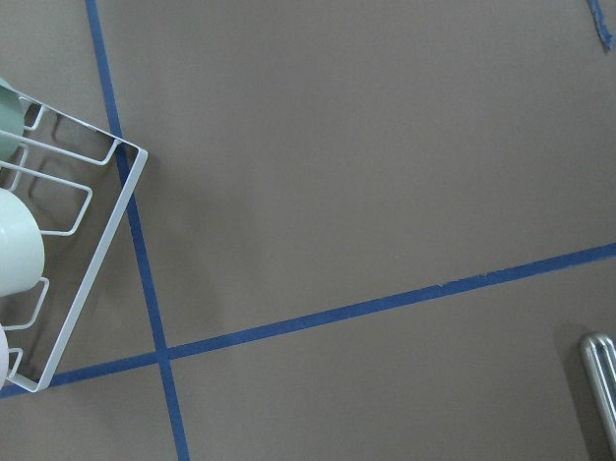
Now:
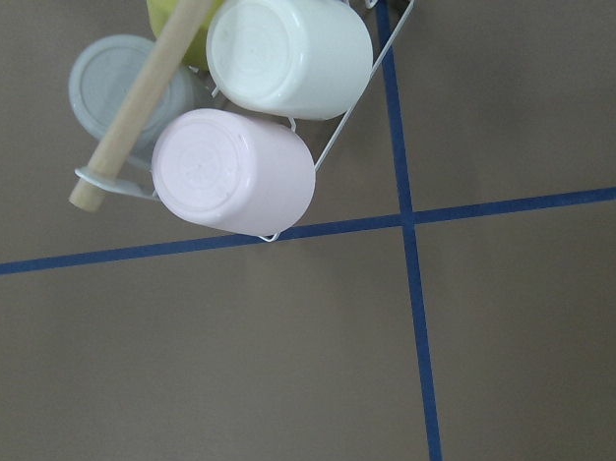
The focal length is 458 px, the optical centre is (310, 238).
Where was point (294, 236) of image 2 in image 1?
[64, 382]
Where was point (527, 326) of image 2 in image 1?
[284, 454]
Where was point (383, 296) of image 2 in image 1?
[148, 434]
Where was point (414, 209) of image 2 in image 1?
[168, 346]
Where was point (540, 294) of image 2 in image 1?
[292, 419]
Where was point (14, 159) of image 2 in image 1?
out of view
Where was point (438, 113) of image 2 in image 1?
[180, 251]
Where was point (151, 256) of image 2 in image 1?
out of view
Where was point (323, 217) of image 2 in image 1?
[87, 361]
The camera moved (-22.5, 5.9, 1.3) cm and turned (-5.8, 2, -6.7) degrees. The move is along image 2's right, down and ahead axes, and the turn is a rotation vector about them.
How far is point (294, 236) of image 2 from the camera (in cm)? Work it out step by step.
In image 1: (64, 382)
Lens distortion: small
With the camera's turn undone = (64, 382) rotated by (5.8, -2, 6.7) degrees = (37, 305)
Parallax in x = 37 - 294 = -257 px
Pixels from centre = 37 - 310 = -273 px
Depth = (focal length * move right - pixels from centre * move ahead) / parallax = (458 * (-22.5) - (-273) * 1.3) / (-257) = (-10305 - (-354.9)) / (-257) = -9950.1 / (-257) = 38.7 cm
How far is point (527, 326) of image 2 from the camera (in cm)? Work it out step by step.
In image 1: (284, 454)
Lens distortion: small
With the camera's turn undone = (284, 454) rotated by (5.8, -2, 6.7) degrees = (248, 395)
Parallax in x = 248 - 527 = -279 px
Pixels from centre = 248 - 310 = -62 px
Depth = (focal length * move right - pixels from centre * move ahead) / parallax = (458 * (-22.5) - (-62) * 1.3) / (-279) = (-10305 - (-80.6)) / (-279) = -10224.4 / (-279) = 36.6 cm
